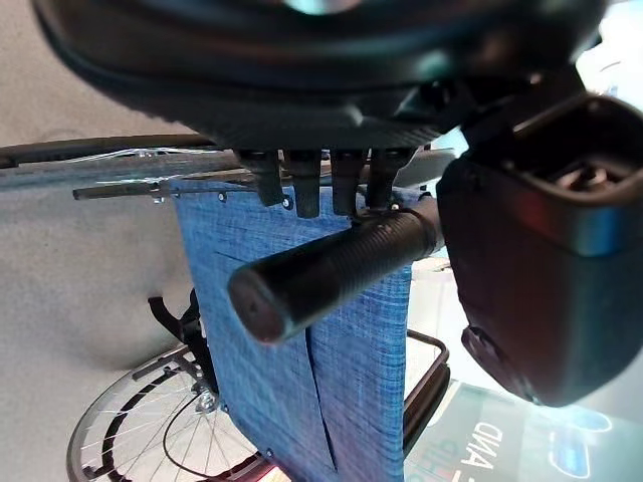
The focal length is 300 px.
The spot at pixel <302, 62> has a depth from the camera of 4.9 centimeters.
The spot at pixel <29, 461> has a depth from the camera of 62.6 centimeters.
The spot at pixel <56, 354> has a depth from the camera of 65.5 centimeters.
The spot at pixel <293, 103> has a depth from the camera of 5.8 centimeters.
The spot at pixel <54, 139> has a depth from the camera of 60.7 centimeters.
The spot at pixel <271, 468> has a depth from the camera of 50.8 centimeters.
